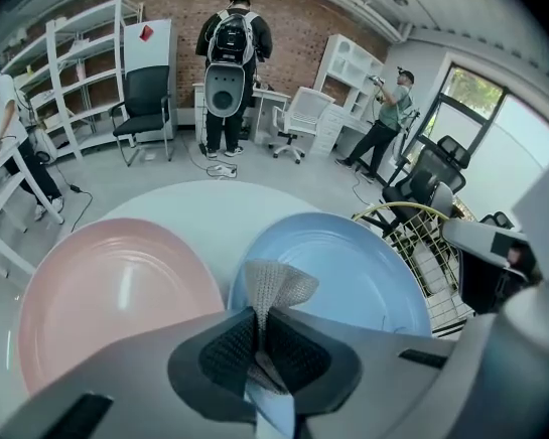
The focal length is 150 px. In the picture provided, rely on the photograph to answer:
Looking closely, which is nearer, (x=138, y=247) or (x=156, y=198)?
(x=138, y=247)

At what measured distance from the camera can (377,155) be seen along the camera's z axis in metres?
2.055

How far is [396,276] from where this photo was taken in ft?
0.610

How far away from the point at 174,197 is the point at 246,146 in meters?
1.928

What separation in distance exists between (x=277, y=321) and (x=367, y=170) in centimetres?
312.2

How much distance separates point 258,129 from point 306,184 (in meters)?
1.080

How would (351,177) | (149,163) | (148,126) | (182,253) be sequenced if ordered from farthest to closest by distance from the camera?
(351,177)
(149,163)
(148,126)
(182,253)

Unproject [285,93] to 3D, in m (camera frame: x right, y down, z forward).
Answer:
(0.206, -1.936, 1.998)

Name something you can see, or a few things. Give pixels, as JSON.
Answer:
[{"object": "small grey mesh-knit cloth", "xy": [272, 284]}]

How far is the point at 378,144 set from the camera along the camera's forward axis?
1.933 metres

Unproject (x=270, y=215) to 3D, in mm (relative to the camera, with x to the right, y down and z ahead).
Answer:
(-6, -5, 230)

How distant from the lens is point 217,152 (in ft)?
5.345

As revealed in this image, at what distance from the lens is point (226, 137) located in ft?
4.915

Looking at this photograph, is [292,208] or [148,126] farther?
[148,126]

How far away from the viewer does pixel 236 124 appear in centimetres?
139.1

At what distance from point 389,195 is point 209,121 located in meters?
1.713

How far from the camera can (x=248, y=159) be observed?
1.666 m

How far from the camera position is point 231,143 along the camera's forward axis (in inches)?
60.45
